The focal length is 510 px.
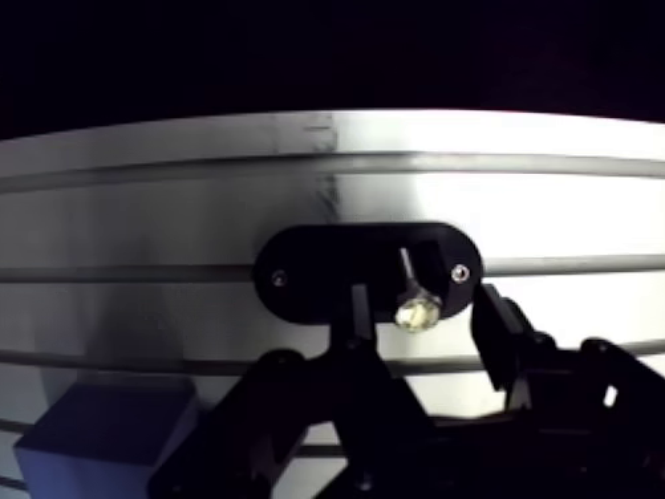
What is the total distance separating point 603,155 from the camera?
0.223 metres

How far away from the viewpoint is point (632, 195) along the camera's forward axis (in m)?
0.226

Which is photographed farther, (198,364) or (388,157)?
(198,364)

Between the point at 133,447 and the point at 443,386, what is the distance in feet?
0.502

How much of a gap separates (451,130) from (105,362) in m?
0.214

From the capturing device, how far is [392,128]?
0.223 m

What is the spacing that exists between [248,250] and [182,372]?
0.253ft

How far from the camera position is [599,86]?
0.708 ft

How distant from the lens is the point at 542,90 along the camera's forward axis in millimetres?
218

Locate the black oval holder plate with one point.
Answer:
[305, 272]

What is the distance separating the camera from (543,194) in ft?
0.746

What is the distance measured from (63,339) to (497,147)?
9.61 inches

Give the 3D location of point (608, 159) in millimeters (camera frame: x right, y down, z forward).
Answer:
(139, -46, 228)

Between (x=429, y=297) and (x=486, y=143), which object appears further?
(x=486, y=143)

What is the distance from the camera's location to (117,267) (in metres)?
0.245

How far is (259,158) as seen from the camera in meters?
0.231

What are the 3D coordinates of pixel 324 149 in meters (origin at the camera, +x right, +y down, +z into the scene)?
(-0.004, -0.045, 0.225)

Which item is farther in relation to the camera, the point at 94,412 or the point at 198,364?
the point at 198,364
